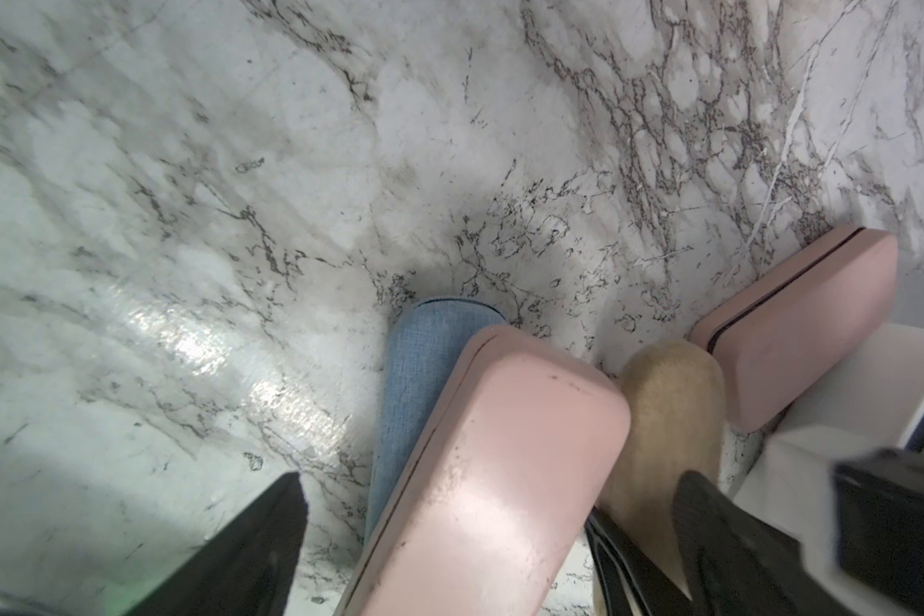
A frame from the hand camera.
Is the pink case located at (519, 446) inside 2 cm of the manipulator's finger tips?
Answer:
no
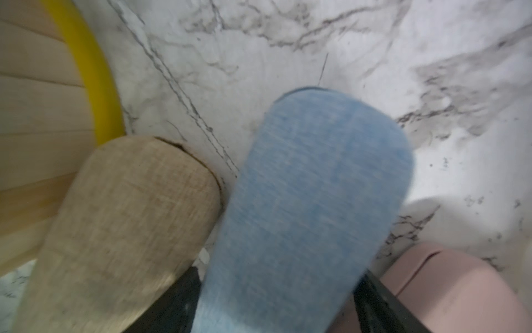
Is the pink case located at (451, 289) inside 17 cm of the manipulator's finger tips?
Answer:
yes
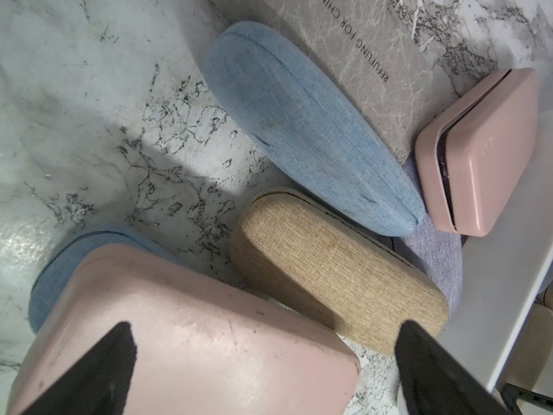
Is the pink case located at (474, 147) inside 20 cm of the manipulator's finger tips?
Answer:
yes
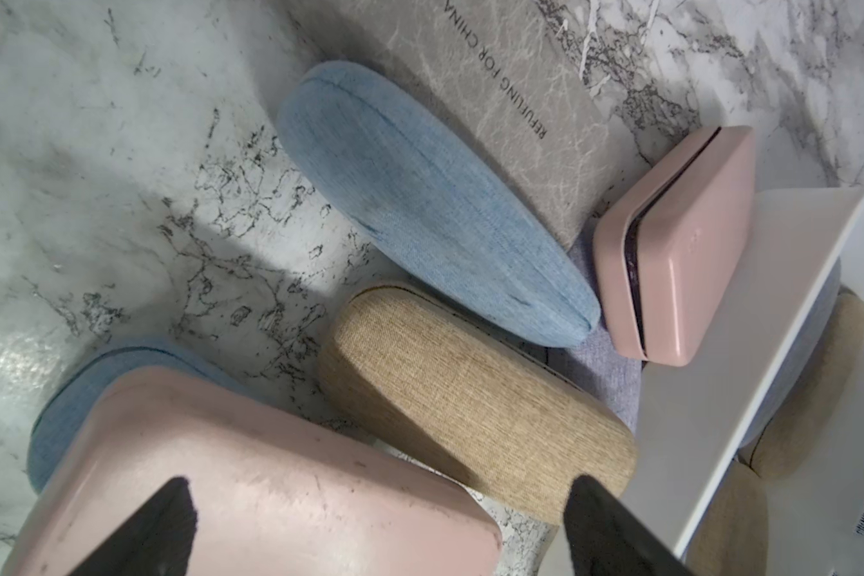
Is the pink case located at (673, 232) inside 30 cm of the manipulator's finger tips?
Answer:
yes
